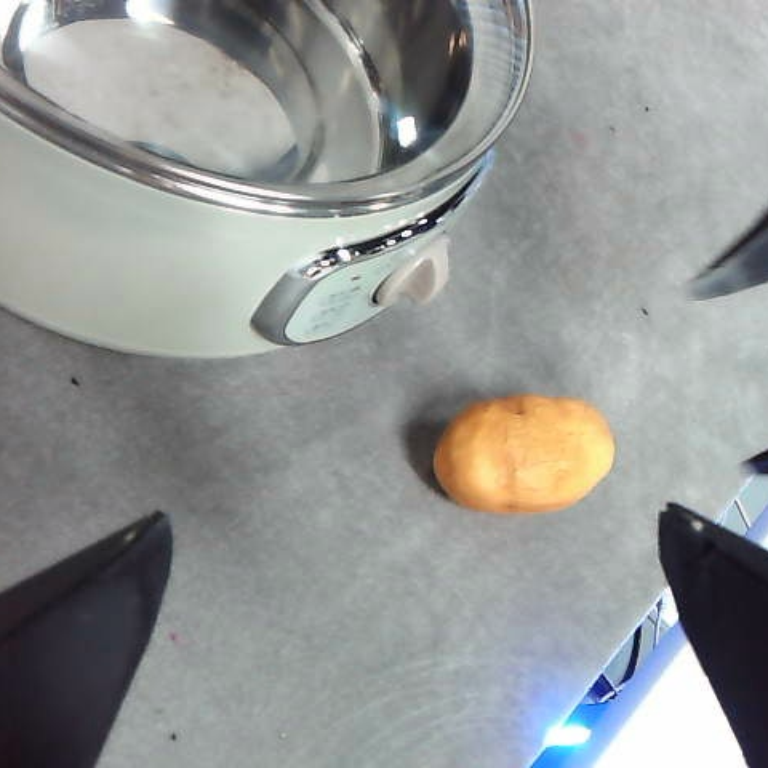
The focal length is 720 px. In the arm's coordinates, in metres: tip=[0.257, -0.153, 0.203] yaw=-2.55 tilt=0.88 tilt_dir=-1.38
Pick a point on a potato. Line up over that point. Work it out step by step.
Potato: pixel (525, 455)
Where the gripper would land: (212, 640)
Error right in the image ≈ 0.131 m
Error up in the image ≈ 0.084 m
Image right, in the arm's axes = (cos(yaw), sin(yaw)) = (cos(-2.55), sin(-2.55)) = (-0.830, -0.558)
Image up, in the arm's axes = (-sin(yaw), cos(yaw)) = (0.558, -0.830)
Move = error right · image right + error up · image up = 0.131 · (-0.830, -0.558) + 0.084 · (0.558, -0.830) = (-0.062, -0.143) m
Goal = tip + move = (0.257, -0.153) + (-0.062, -0.143) = (0.195, -0.296) m
Distance to move = √((-0.062)² + (-0.143)²) = 0.156 m
Lined up before the move (within 0.02 m)? 0.156 ≥ 0.02, so no
